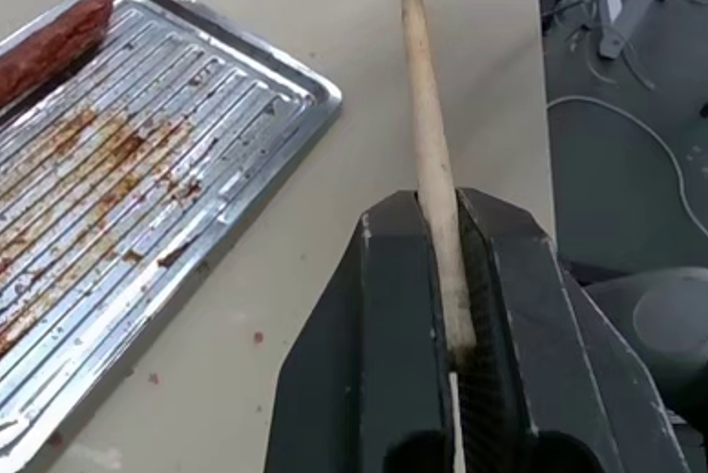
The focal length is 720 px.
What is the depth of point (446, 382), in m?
0.06
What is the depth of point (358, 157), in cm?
33.7
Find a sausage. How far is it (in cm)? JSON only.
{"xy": [79, 28], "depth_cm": 32.9}
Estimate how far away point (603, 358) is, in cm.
6.5
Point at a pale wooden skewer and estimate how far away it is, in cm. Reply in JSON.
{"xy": [435, 181], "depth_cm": 10.2}
